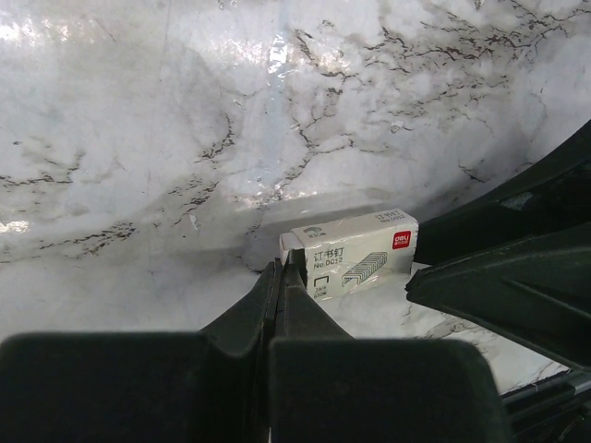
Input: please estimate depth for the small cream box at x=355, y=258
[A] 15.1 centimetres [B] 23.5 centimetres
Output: A
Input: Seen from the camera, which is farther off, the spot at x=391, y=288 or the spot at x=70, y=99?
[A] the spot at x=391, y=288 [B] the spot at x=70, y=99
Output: A
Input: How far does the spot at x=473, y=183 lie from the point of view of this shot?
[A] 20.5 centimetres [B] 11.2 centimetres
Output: A
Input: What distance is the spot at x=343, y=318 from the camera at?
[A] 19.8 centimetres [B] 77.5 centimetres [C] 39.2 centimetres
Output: A
